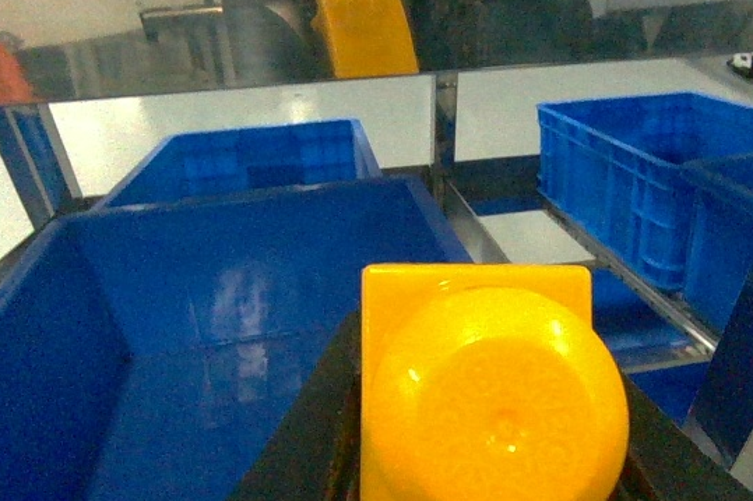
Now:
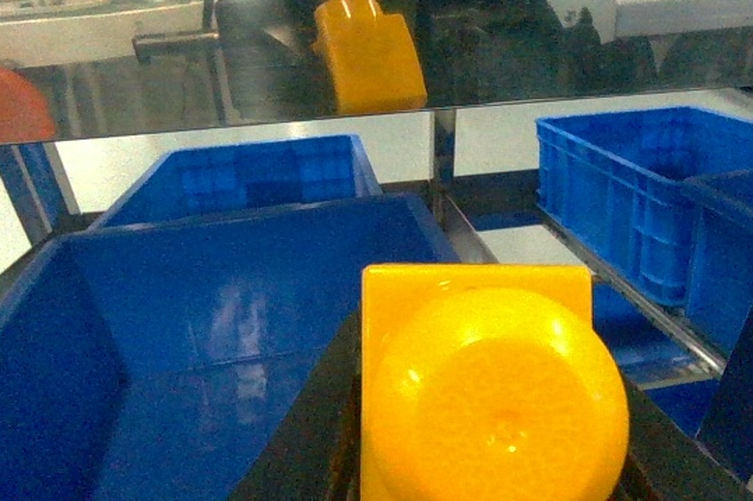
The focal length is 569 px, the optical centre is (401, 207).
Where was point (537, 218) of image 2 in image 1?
[537, 203]
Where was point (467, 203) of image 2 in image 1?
[468, 188]
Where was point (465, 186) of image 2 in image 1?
[467, 171]
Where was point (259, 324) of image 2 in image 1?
[260, 304]
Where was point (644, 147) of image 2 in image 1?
[645, 132]
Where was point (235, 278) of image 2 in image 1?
[236, 259]
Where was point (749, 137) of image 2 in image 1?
[749, 122]
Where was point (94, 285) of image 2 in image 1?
[96, 265]
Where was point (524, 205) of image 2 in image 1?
[525, 190]
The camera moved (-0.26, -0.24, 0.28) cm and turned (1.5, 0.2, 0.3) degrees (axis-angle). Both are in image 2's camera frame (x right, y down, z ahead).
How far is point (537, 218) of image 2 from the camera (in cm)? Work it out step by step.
Match in image 1: (537, 203)
Lens distortion: small
With the camera's turn undone = (537, 203) rotated by (-1.5, -0.2, -0.3) degrees = (535, 217)
Parallax in x = 535 - 537 = -2 px, too small to triangulate
Depth by eye ≈ 106.2 cm
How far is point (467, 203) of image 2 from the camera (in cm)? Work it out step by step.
Match in image 1: (468, 188)
Lens distortion: small
With the camera's turn undone = (468, 188) rotated by (-1.5, -0.2, -0.3) degrees = (466, 203)
Parallax in x = 466 - 467 = -1 px, too small to triangulate
Depth by eye ≈ 103.7 cm
